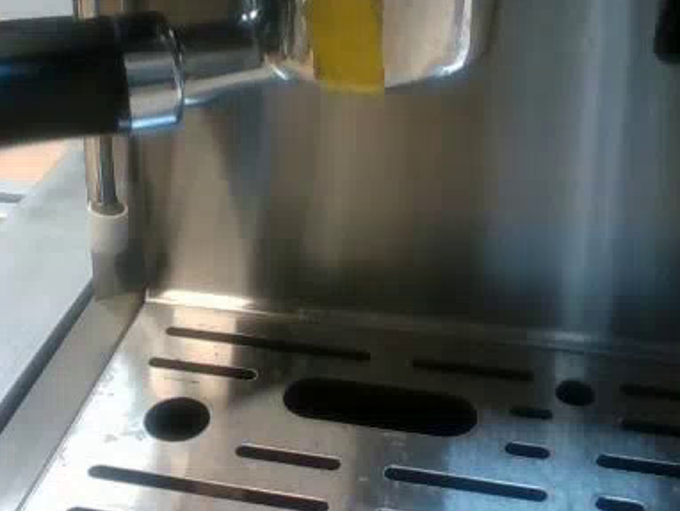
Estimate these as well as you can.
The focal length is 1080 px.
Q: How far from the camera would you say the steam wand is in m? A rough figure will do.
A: 0.33m
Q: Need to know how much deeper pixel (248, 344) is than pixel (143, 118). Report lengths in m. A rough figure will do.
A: 0.10m
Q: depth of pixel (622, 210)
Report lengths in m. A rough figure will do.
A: 0.31m
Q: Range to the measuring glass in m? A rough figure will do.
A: can't see any measuring glass
